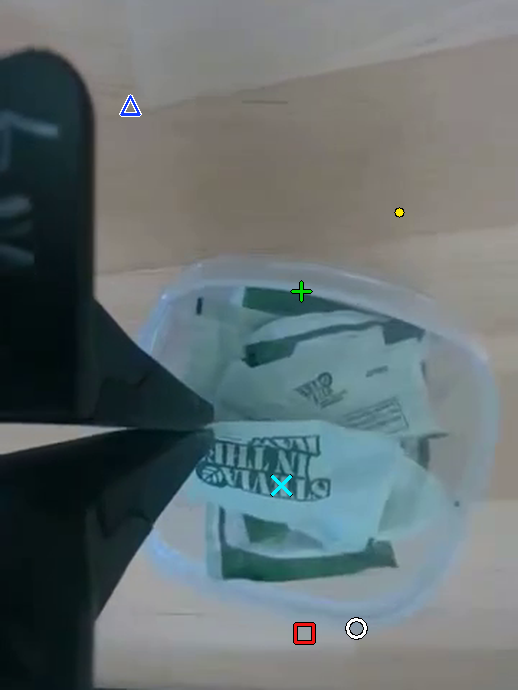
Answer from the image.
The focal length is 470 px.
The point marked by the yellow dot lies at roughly 14 cm from the camera.
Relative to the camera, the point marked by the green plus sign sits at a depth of 12 cm.
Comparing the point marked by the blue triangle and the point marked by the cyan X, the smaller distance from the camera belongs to the point marked by the cyan X.
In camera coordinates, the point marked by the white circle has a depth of 18 cm.
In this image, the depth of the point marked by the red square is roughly 18 cm.
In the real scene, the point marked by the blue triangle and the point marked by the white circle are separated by 21 cm, point to point.
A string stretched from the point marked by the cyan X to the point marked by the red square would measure 12 cm.
